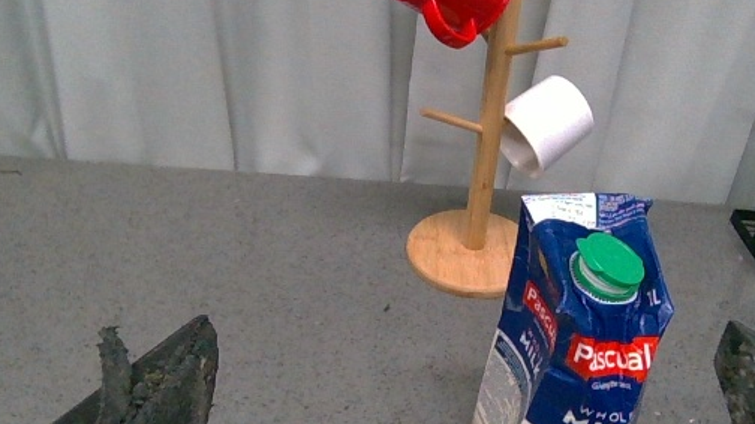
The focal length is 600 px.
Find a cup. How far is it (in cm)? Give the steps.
Pixel: (549, 119)
Opposite edges: (505, 155), (579, 91)
Apparent size = sqrt((579 - 505)^2 + (155 - 91)^2) = 98 px
Physical size: about 8.6 cm
Depth = focal length * physical size / apparent size = 600 * 8.6 / 98 = 52.7 cm
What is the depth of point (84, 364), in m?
0.449
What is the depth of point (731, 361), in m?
0.096
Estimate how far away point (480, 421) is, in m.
0.395
